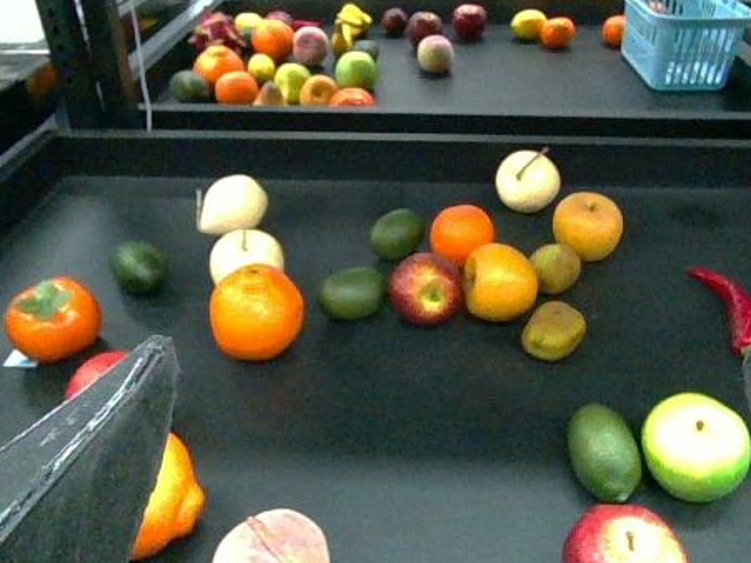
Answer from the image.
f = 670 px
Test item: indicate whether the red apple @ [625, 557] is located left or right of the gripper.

Right.

